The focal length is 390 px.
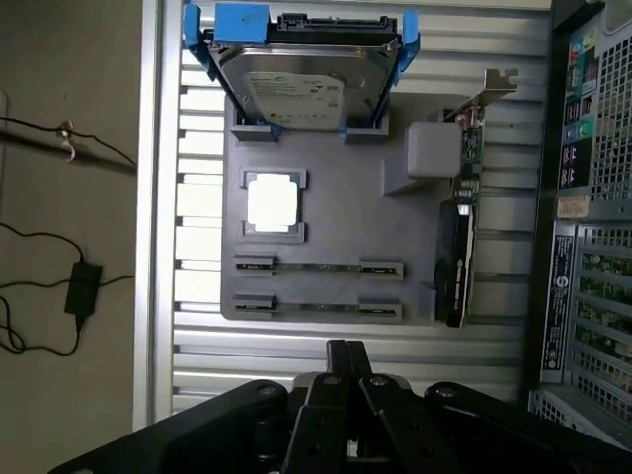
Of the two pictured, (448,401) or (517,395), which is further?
(517,395)

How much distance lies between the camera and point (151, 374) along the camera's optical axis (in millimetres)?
364

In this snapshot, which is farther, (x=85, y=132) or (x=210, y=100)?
(x=85, y=132)

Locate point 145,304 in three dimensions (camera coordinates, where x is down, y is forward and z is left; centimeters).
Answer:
(5.9, 35.9, 15.7)

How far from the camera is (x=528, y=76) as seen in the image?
13.60 inches

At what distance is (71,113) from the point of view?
1.210 meters

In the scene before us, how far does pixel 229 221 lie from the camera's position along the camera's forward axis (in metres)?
0.349

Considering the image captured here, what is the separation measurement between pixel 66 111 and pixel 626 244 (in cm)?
143.4

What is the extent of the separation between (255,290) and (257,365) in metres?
0.072

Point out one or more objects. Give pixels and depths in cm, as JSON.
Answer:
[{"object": "silver hard drive", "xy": [296, 93], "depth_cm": 25.1}, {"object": "ram", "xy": [318, 307], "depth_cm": 34.9}, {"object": "ribbed metal table", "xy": [197, 297], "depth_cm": 36.0}, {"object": "square processor", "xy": [272, 204], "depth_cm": 33.3}, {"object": "grey holder", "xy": [336, 212], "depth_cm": 34.6}, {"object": "expansion card", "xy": [455, 267], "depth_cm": 27.5}]

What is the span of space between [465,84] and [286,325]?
27.2 cm

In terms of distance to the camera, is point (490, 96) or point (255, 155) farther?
point (255, 155)

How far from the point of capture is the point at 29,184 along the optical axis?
3.957 feet

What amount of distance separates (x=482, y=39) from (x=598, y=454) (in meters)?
0.362

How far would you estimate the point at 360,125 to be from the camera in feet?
1.053

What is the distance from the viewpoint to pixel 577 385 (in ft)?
1.056

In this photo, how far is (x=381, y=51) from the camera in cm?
20.0

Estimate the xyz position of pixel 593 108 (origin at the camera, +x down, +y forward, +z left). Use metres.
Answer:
(-0.101, 0.291, -0.211)
